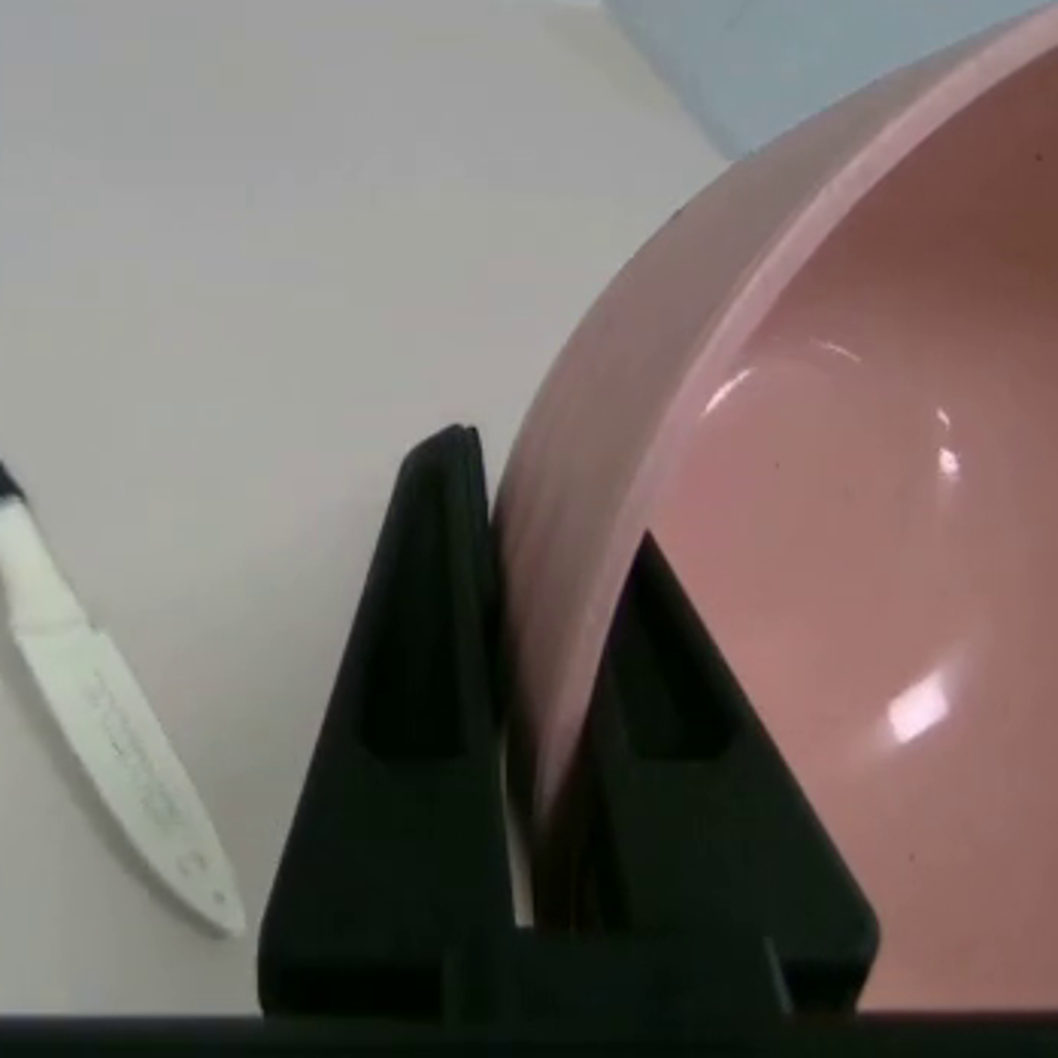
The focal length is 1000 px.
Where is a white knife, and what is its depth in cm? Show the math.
Location: (86, 680)
Opposite edges: (36, 678), (108, 638)
Apparent span = √((108 - 36)² + (678 - 638)²) = 82 px
Actual span ≈ 2.4 cm
Distance = focal length × actual span / apparent span = 1000 × 2.4 / 82 = 29.3 cm
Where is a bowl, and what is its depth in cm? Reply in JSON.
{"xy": [974, 386], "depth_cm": 15.5}
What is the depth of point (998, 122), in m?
0.119
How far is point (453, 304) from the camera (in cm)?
52.4
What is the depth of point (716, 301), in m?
0.078
